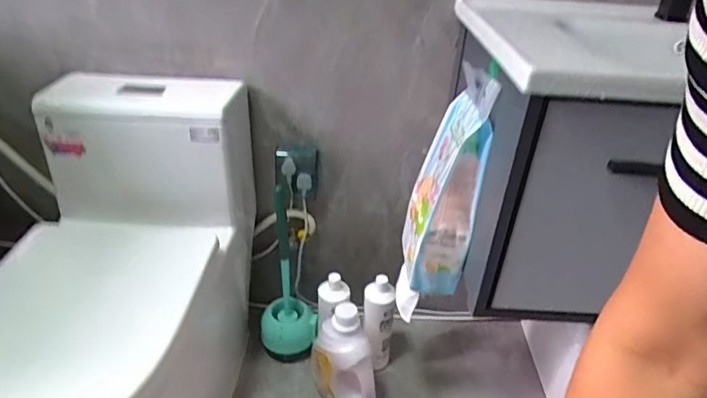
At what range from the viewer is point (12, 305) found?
0.952 m

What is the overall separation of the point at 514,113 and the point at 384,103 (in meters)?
0.390

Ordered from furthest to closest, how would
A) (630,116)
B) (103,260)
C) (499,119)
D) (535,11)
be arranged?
(103,260) > (535,11) > (499,119) > (630,116)

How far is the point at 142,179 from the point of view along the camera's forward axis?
1.056 meters

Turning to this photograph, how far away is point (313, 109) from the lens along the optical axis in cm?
109.3

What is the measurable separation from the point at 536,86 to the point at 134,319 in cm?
96.8

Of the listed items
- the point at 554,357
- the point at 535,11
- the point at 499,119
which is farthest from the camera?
the point at 554,357

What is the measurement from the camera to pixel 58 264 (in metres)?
0.990

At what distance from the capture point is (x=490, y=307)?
0.802 meters

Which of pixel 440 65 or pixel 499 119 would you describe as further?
pixel 440 65

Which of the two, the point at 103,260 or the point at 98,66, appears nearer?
the point at 103,260

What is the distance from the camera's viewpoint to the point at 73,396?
1.043 meters

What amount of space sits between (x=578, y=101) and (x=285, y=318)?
0.860m

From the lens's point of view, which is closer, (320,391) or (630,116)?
(630,116)

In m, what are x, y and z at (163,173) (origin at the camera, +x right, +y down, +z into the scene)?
(-0.409, -0.055, 1.052)

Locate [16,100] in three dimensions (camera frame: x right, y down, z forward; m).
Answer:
(-0.783, -0.227, 1.139)

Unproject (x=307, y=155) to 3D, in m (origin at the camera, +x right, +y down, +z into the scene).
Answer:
(-0.110, -0.103, 1.175)

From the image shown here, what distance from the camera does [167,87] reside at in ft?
3.484

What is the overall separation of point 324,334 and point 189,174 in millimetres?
452

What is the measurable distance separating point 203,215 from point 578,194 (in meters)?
0.823

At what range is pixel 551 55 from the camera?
91.7cm

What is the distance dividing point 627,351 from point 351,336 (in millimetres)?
752

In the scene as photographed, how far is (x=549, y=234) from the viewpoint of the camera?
731 mm
